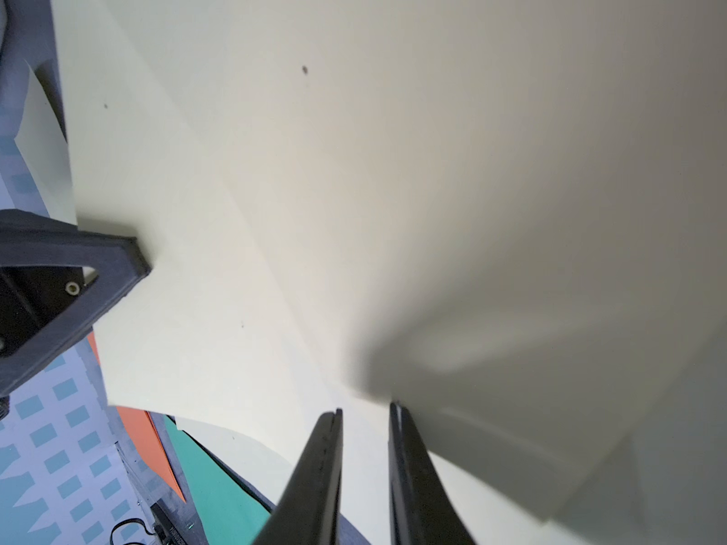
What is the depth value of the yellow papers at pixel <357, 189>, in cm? 7.6 cm
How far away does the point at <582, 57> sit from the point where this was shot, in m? 0.050 m
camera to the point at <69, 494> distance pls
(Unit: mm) 620 mm
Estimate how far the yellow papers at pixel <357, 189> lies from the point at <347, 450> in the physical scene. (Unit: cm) 9.6 cm
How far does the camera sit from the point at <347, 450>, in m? 0.121 m
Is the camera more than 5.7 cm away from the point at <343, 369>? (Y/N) Y
